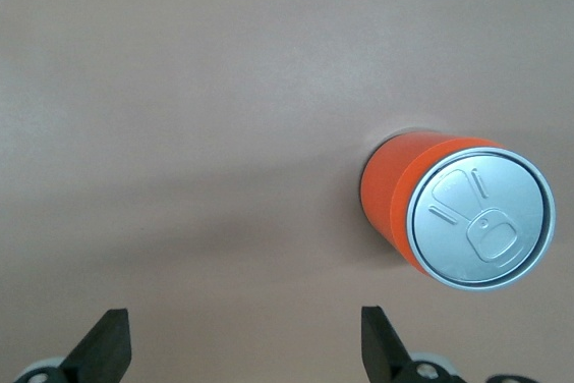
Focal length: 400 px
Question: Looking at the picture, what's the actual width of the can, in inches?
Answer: 6.4 inches

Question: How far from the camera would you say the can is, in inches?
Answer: 17.0 inches

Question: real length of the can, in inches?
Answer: 9.7 inches

